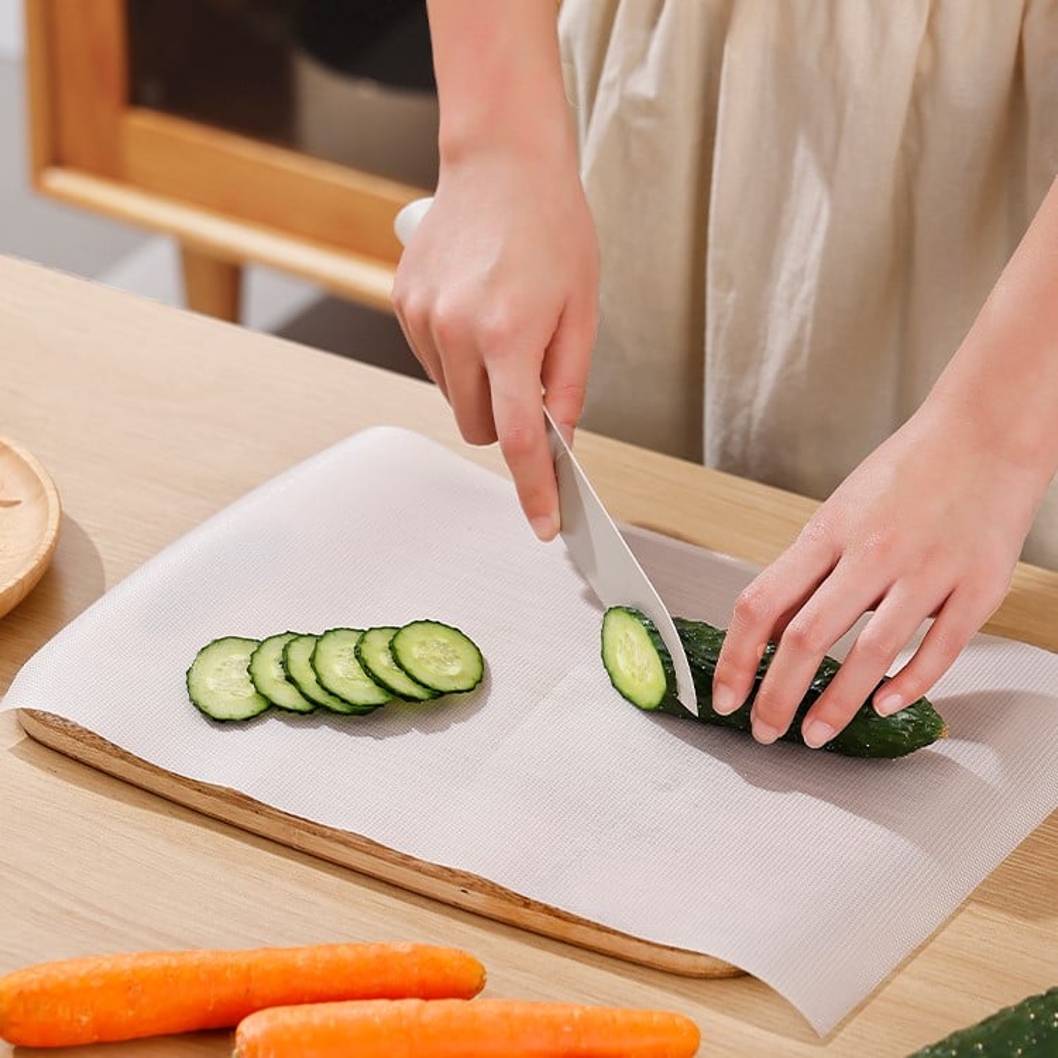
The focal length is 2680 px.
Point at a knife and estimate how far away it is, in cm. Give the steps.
Position in the image: (593, 528)
Opposite edges: (406, 206), (694, 714)
Span in the image = √((694 - 406)² + (714 - 206)²) = 584 px
Actual span ≈ 23.8 cm
Depth = focal length · actual span / span in the image = 2680 · 23.8 / 584 = 109.2 cm
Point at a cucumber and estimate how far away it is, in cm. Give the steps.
Position in the image: (704, 658)
Opposite edges: (603, 643), (941, 737)
Span in the image = √((941 - 603)² + (737 - 643)²) = 351 px
Actual span ≈ 13.9 cm
Depth = focal length · actual span / span in the image = 2680 · 13.9 / 351 = 106.1 cm
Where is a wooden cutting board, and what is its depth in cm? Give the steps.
Position in the image: (363, 851)
Opposite edges: (19, 715), (735, 975)
Span in the image = √((735 - 19)² + (975 - 715)²) = 762 px
Actual span ≈ 28.8 cm
Depth = focal length · actual span / span in the image = 2680 · 28.8 / 762 = 101.3 cm
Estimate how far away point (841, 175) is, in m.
1.231
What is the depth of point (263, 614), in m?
1.112
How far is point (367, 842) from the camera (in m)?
1.010
